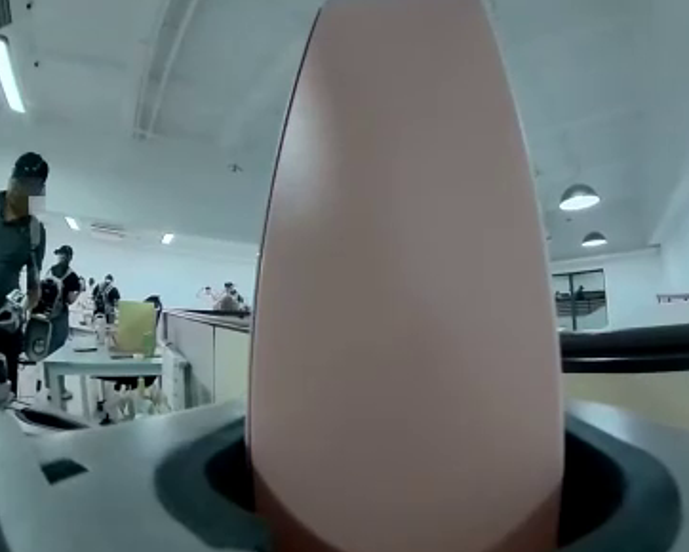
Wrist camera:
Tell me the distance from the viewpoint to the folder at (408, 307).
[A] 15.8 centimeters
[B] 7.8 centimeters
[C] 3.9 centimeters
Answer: B
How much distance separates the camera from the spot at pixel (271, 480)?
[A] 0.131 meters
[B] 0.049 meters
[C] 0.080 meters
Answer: C
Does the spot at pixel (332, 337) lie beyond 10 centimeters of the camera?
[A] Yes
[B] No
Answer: B
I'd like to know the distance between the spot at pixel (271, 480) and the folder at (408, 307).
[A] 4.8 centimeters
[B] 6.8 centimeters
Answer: B
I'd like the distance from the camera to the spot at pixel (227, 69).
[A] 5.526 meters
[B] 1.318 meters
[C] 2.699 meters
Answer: C
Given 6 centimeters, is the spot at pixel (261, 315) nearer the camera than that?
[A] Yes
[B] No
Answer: B
